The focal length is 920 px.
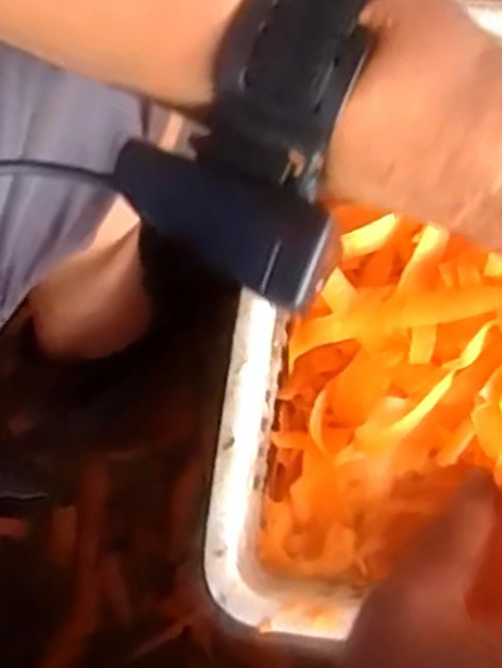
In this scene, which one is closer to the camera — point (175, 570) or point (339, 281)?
point (339, 281)

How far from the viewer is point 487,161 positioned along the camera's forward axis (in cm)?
25.2

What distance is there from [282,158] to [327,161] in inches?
0.55

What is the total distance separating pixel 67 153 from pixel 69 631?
1.565ft

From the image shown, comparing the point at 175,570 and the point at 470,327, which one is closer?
the point at 470,327

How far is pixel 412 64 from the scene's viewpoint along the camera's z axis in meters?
0.250

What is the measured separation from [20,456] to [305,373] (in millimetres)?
298

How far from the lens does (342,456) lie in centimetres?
55.2

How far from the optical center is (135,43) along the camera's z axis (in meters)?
0.272

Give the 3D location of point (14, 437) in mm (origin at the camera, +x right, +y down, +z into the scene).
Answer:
(-184, 82, 772)

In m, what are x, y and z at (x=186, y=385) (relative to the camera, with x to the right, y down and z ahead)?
(-0.050, 0.041, 0.761)

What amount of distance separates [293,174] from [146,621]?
21.54 inches

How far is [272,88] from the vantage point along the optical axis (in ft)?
0.862

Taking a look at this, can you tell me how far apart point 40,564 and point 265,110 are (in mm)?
564

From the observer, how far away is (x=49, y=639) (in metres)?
0.749

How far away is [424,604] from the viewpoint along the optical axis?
0.273m

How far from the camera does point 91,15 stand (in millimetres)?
271

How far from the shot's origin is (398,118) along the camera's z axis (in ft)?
0.838

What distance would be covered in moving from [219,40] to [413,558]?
16.8 cm

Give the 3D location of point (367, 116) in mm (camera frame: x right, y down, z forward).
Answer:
(33, -62, 259)
